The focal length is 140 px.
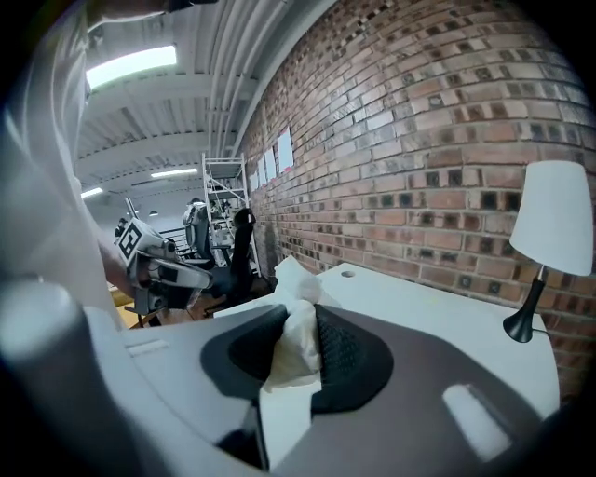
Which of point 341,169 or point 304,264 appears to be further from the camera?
point 304,264

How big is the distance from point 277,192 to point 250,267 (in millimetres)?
799

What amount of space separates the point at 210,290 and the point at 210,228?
104.5 cm

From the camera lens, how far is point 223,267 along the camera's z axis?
4.972ft

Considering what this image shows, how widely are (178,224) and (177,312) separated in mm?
3662

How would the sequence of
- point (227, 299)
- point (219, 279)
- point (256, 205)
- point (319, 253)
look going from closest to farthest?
point (319, 253) → point (219, 279) → point (227, 299) → point (256, 205)

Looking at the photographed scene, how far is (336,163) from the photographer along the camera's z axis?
614mm

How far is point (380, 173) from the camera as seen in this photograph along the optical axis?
456 millimetres

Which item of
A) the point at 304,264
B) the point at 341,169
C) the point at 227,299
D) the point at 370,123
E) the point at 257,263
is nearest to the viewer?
the point at 370,123

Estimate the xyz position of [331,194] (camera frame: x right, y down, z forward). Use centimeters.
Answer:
(16.3, -21.5, 68.6)

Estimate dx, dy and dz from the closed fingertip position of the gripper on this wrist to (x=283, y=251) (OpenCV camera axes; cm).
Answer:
(-14.7, 8.4, 121.0)

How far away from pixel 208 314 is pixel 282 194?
1.585 meters

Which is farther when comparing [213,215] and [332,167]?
[213,215]

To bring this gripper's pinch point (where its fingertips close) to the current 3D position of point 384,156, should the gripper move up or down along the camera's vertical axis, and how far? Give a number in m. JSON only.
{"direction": "up", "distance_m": 0.343}

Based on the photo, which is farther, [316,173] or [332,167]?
[316,173]

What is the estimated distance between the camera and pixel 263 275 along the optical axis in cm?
216.2

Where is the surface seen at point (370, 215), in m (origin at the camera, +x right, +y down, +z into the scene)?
(0.285, -0.085, 0.531)

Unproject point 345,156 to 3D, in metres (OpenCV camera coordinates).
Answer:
(0.204, -0.363, 0.566)

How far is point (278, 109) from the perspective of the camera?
0.928m

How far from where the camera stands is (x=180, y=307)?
7.49 inches

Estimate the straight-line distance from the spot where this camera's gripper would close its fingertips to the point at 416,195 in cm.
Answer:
50.1

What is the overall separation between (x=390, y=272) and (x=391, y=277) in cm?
1.9

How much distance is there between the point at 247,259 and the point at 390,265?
119.8 cm

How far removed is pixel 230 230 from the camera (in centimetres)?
207.3

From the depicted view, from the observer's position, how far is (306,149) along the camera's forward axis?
766 millimetres

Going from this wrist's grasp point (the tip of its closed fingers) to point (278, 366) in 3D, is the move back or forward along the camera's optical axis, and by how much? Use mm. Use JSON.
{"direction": "back", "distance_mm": 32}

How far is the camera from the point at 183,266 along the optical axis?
17.9cm
